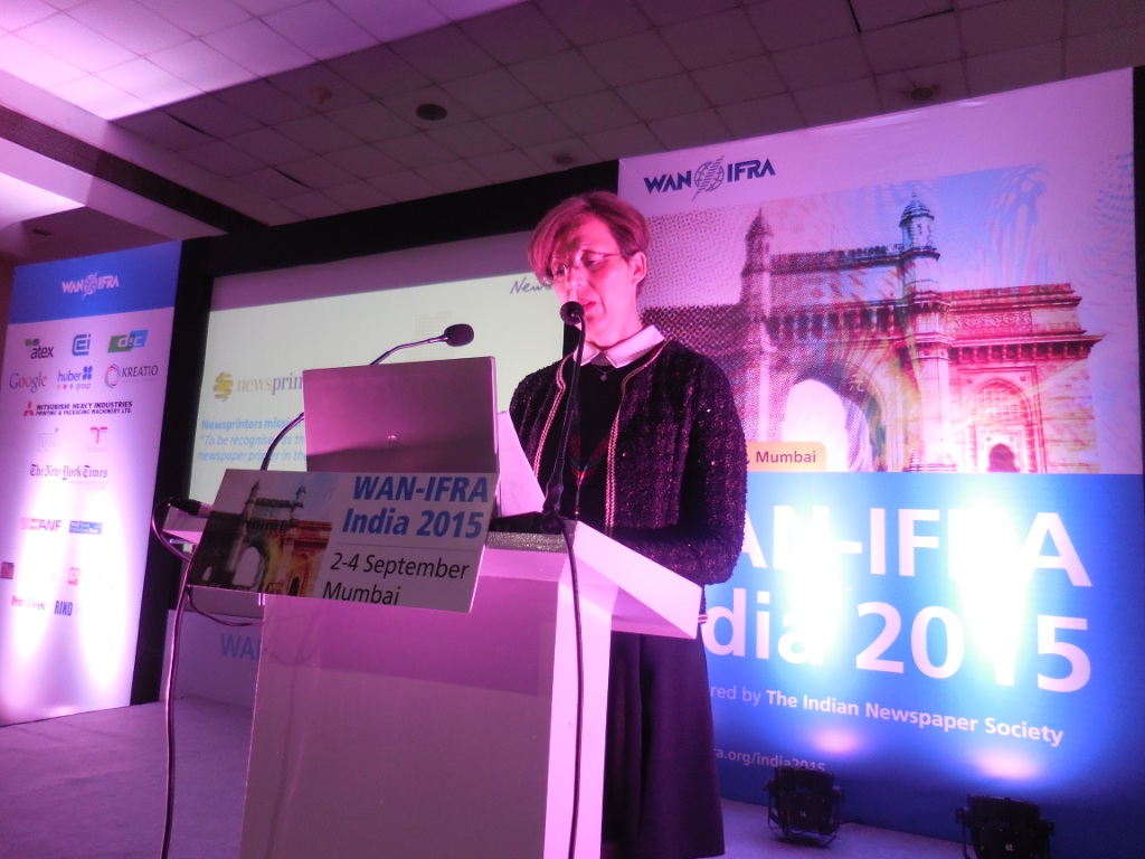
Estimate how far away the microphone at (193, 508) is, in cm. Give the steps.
Edges: (169, 501), (210, 512)
True size parallel to the image plane ≈ 6.7 cm
Size in the image = √((210 - 169)² + (512 - 501)²) = 42 px
Focal length ≈ 830 px
Depth = focal length × true size / size in the image = 830 × 6.7 / 42 = 132.4 cm
